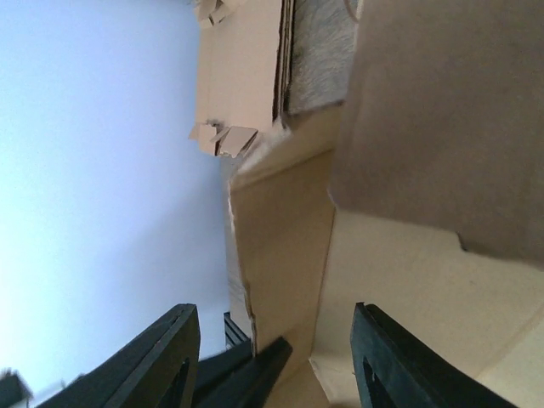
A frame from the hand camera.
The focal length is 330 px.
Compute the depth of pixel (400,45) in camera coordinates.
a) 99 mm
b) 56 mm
a) 99 mm
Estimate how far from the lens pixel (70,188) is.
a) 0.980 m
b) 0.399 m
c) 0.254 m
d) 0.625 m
d) 0.625 m
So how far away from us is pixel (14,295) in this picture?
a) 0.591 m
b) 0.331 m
a) 0.591 m
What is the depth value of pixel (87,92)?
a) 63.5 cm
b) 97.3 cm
a) 63.5 cm
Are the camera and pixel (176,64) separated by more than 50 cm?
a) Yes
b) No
a) Yes
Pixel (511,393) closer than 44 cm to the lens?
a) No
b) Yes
b) Yes
